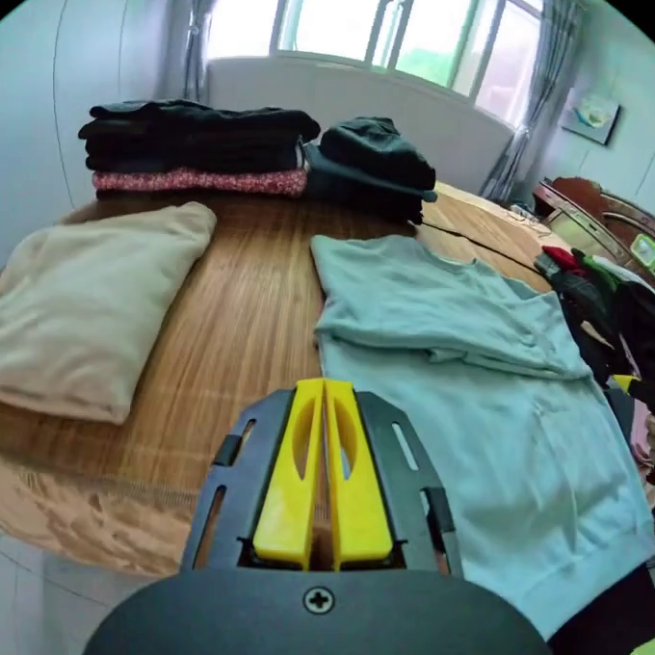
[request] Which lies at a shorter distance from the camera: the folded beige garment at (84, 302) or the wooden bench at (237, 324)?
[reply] Looks like the folded beige garment.
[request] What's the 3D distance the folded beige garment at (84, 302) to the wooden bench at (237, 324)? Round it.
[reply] roughly 19 cm
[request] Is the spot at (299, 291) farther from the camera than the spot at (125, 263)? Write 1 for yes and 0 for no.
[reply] 1
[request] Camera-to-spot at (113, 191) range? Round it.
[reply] Roughly 60 cm from the viewpoint.
